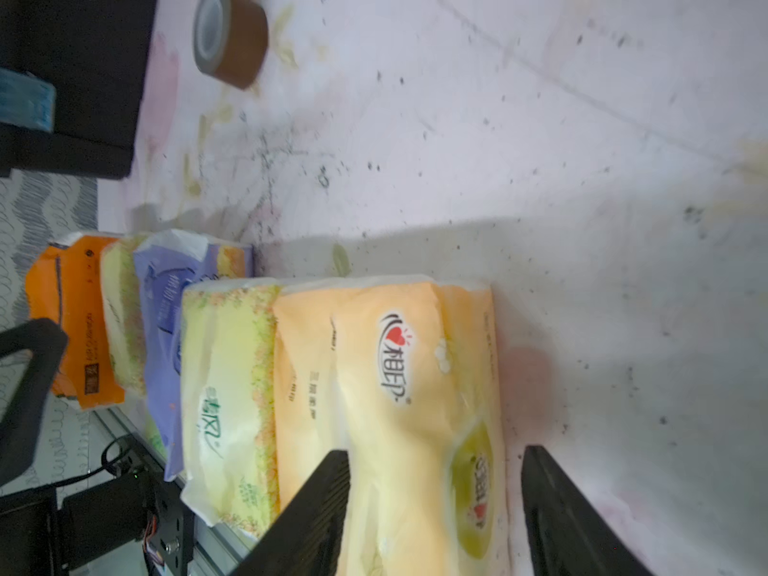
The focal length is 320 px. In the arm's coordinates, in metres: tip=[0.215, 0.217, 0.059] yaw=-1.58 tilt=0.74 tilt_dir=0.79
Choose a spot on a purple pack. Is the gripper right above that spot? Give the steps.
Purple pack: at (179, 258)
Where the gripper would land: (439, 461)
Offset right in the picture ~ -0.214 m
Offset up in the picture ~ 0.068 m
Picture right, in the arm's axes = (cos(yaw), sin(yaw)) = (cos(-1.58), sin(-1.58)) = (-0.009, -1.000)
Picture up, in the arm's axes = (-sin(yaw), cos(yaw)) = (1.000, -0.009)
Move = offset right * picture right + offset up * picture up = -0.214 * (-0.009, -1.000) + 0.068 * (1.000, -0.009) = (0.070, 0.213) m
Target = tip + move = (0.215, 0.217) + (0.070, 0.213) = (0.285, 0.430) m
Distance to move = sqrt(0.070**2 + 0.213**2) = 0.224 m
Lined up (within 0.02 m)? 0.224 >= 0.02, so no
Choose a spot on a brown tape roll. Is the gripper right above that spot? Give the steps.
Brown tape roll: at (230, 22)
Where the gripper would land: (439, 461)
Offset right in the picture ~ -0.168 m
Offset up in the picture ~ 0.208 m
Picture right, in the arm's axes = (cos(yaw), sin(yaw)) = (cos(-1.58), sin(-1.58)) = (-0.009, -1.000)
Picture up, in the arm's axes = (-sin(yaw), cos(yaw)) = (1.000, -0.009)
Move = offset right * picture right + offset up * picture up = -0.168 * (-0.009, -1.000) + 0.208 * (1.000, -0.009) = (0.210, 0.166) m
Target = tip + move = (0.215, 0.217) + (0.210, 0.166) = (0.425, 0.383) m
Distance to move = sqrt(0.210**2 + 0.166**2) = 0.268 m
Lined up (within 0.02 m)? 0.268 >= 0.02, so no
